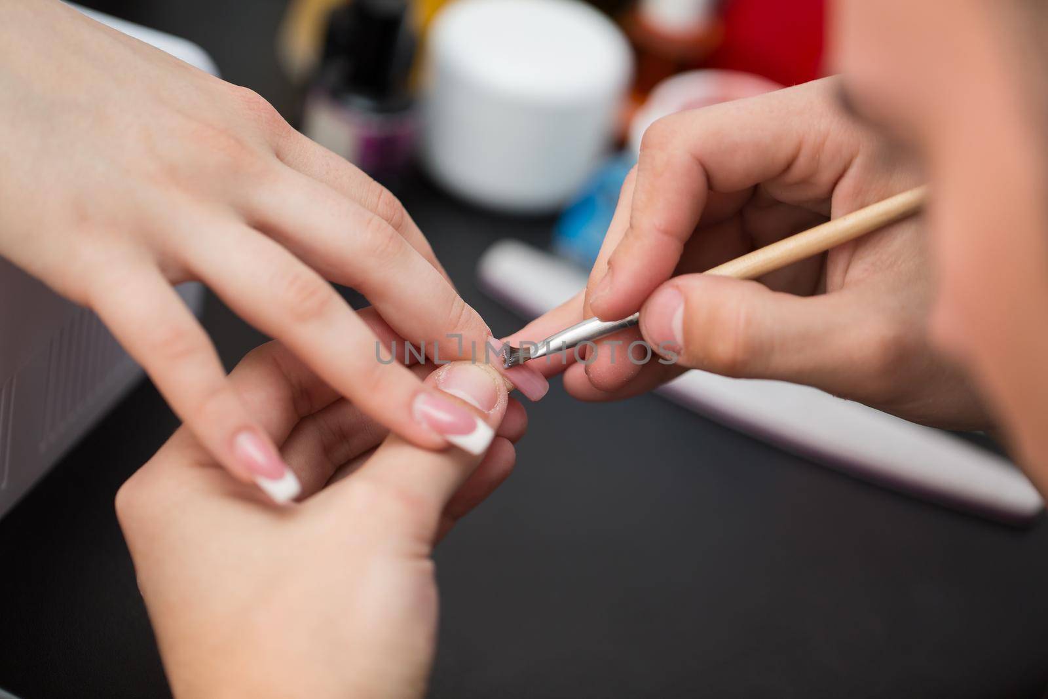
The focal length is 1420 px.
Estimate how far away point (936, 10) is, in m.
0.210
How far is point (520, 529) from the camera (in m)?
0.333
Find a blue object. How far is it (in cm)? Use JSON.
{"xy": [591, 211], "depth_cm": 40.1}
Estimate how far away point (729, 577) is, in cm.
33.7
